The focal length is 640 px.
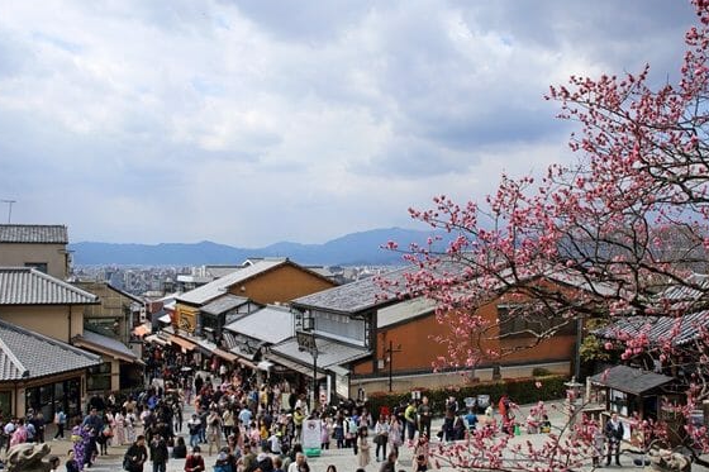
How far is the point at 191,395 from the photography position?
34.3 metres

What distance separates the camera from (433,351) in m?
30.5

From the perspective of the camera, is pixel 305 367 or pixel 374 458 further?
pixel 305 367

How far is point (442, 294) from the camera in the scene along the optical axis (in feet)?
29.2

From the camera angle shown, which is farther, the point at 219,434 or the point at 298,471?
the point at 219,434

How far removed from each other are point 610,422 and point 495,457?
1428cm

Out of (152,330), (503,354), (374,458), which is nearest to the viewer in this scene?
(503,354)

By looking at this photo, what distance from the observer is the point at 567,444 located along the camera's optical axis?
728 cm

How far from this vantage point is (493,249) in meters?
8.28

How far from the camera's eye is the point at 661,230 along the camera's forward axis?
845 centimetres

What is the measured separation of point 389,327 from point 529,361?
7.95 m

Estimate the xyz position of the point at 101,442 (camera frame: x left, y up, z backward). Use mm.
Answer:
(8504, -6954, -21510)

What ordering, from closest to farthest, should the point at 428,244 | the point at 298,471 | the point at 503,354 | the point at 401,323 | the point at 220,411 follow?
the point at 503,354 → the point at 428,244 → the point at 298,471 → the point at 220,411 → the point at 401,323

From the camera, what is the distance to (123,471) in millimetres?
19394

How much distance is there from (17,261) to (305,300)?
20845mm

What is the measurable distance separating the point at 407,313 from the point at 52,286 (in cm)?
1804

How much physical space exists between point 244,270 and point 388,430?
146ft

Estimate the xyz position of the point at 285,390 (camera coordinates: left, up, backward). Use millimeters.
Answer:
(3675, -8243, -34075)

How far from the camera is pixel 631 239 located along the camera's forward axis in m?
7.74

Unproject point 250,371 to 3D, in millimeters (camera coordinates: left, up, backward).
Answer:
(6664, -8658, -40826)

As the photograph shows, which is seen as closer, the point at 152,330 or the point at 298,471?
the point at 298,471

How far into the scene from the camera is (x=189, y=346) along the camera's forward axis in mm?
52430

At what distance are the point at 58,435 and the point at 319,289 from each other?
33.8 metres
